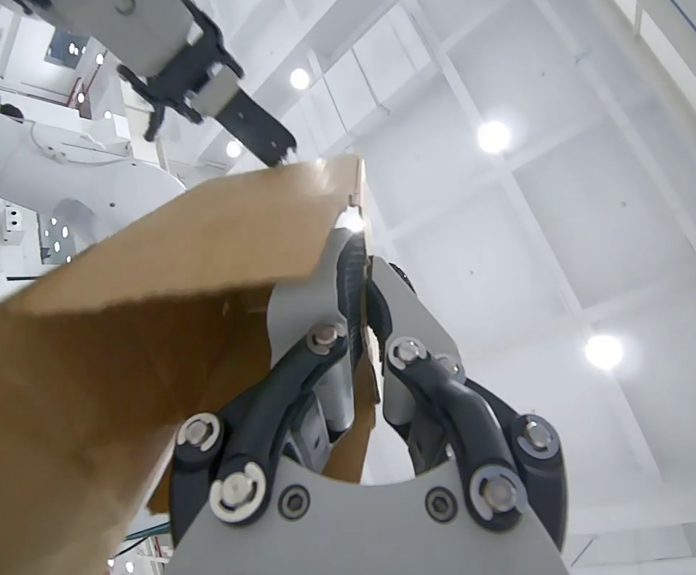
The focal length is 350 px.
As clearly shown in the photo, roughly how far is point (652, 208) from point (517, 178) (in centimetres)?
166.1

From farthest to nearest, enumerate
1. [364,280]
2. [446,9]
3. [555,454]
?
[446,9] → [364,280] → [555,454]

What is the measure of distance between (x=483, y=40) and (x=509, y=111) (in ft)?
3.528

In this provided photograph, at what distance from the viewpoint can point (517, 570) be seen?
5.2cm

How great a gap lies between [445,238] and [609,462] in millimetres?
3722

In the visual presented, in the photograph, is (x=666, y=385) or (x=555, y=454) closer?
(x=555, y=454)

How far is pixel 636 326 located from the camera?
4.116 m

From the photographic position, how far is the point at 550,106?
4271 mm

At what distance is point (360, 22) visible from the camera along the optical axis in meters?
5.376

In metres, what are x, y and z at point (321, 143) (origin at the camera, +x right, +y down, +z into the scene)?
(-0.476, -2.552, 6.059)

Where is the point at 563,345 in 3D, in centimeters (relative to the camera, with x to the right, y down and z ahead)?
(294.0, 79.1, 462.1)

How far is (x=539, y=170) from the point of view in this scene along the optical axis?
4485 mm

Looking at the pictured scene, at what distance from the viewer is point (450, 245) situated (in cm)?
516.6

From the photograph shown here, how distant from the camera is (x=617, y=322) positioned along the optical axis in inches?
166.90

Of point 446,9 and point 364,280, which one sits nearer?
point 364,280

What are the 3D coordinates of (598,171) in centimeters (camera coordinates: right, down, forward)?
(324.6, -148.7, 417.2)

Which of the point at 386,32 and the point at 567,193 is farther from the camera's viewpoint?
the point at 386,32

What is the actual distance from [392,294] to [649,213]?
5.443 m

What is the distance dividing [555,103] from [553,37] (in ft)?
2.819

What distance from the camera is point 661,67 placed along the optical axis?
3.590 m

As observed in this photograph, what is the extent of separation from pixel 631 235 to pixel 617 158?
39.43 inches

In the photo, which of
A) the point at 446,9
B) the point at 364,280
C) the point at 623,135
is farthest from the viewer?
the point at 446,9

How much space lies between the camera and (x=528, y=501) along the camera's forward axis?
6.2 cm
